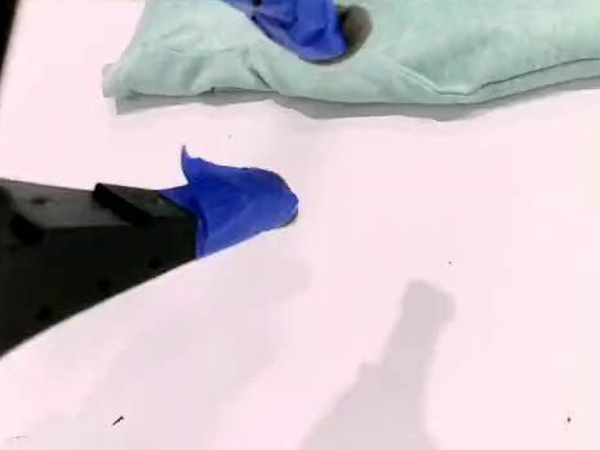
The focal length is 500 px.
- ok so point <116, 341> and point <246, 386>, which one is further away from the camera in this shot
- point <116, 341>
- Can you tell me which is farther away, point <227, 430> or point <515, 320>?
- point <227, 430>
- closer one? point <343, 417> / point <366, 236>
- point <343, 417>
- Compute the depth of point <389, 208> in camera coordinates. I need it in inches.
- 6.5 inches
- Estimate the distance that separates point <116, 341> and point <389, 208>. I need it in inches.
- 4.8 inches
